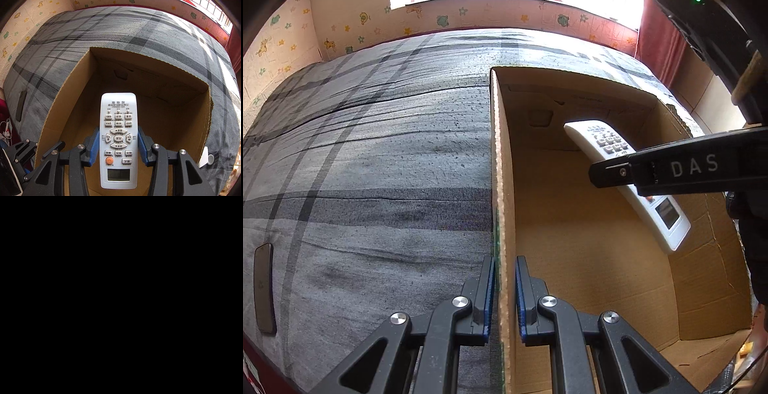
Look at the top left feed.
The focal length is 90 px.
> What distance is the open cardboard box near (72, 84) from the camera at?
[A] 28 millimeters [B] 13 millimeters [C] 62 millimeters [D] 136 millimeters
D
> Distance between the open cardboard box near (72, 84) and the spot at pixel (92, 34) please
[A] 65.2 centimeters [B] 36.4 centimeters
B
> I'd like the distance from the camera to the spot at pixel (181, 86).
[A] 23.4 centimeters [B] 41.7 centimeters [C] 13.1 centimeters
C
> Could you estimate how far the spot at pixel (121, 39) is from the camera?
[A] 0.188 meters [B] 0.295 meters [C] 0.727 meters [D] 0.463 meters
B
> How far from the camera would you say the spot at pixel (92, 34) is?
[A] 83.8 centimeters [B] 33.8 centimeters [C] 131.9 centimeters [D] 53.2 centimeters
B
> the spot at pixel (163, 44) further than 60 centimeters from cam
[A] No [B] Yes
A
